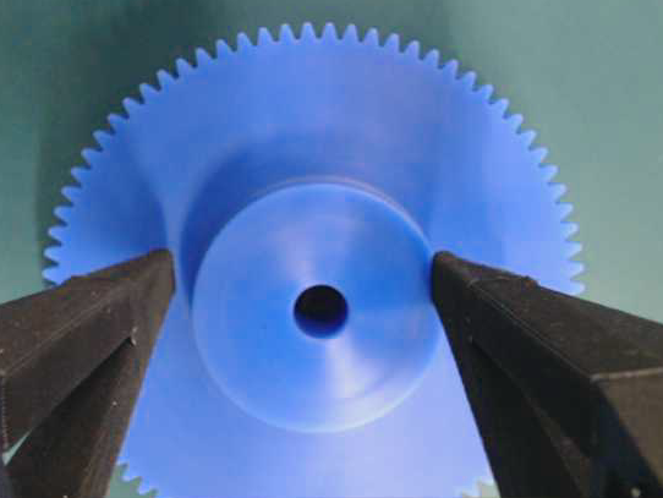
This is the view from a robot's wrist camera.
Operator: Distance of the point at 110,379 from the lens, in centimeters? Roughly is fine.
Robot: About 14 centimeters.
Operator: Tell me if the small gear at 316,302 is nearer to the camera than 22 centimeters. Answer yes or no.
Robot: Yes.
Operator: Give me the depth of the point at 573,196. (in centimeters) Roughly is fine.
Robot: Somewhere near 18 centimeters.
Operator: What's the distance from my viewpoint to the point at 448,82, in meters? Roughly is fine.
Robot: It's about 0.16 meters away.
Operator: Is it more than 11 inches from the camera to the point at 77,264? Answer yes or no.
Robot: No.
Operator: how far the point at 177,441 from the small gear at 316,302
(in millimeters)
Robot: I'd say 45 millimeters.
